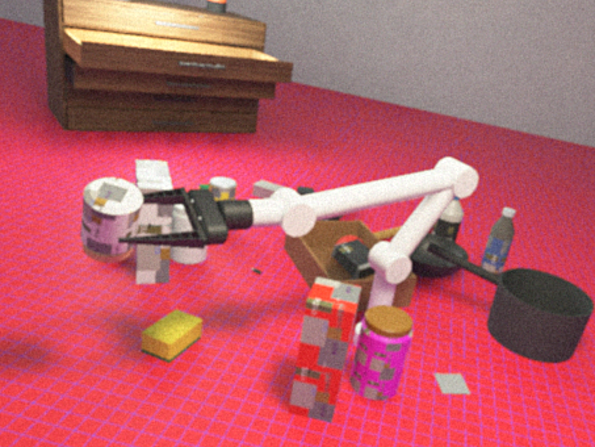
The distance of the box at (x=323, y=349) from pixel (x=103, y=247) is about 32.3 centimeters.
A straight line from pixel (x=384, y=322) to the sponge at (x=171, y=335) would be 35.2 centimeters long.
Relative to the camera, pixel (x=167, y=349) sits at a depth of 91.4 centimeters.
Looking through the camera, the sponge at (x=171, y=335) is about 92.7 centimeters away.
